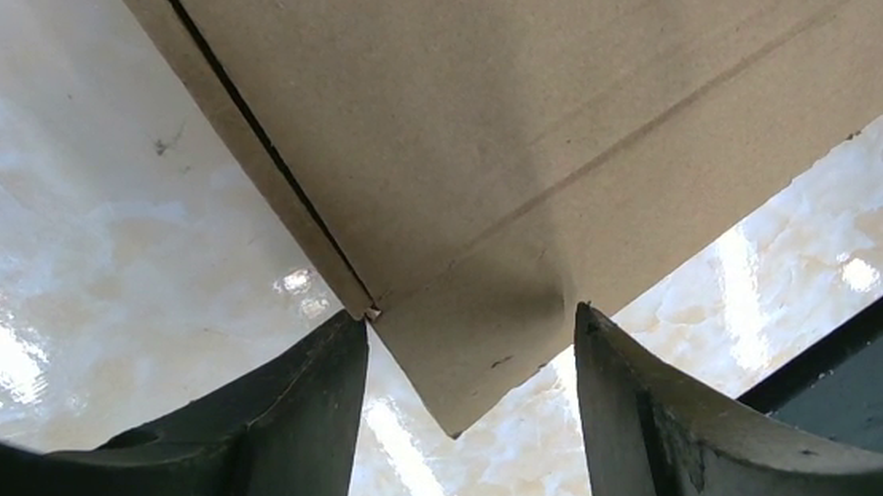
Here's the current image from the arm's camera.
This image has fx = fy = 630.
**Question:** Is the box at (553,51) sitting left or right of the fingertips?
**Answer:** Right.

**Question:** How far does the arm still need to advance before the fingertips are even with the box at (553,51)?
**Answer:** 2.4 cm.

